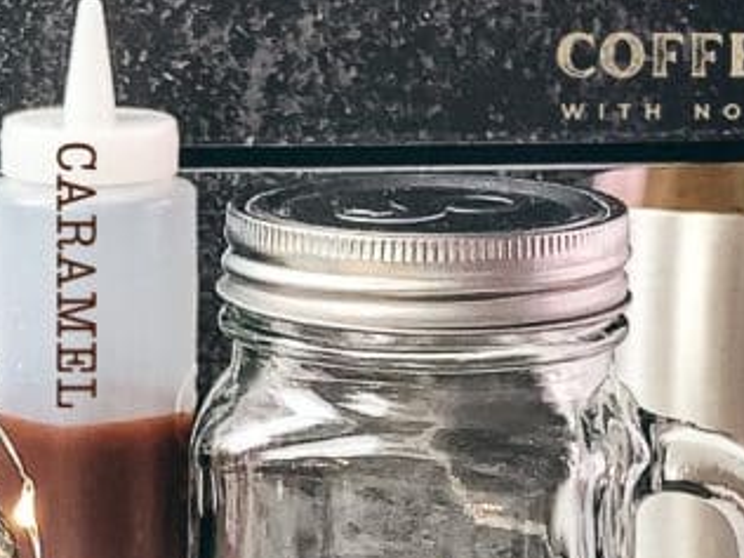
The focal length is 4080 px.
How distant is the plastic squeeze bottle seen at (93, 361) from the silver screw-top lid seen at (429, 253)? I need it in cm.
18.9 centimeters
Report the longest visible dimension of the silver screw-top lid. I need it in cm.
6.9 centimeters
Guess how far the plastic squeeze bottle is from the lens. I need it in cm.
87.6 centimeters
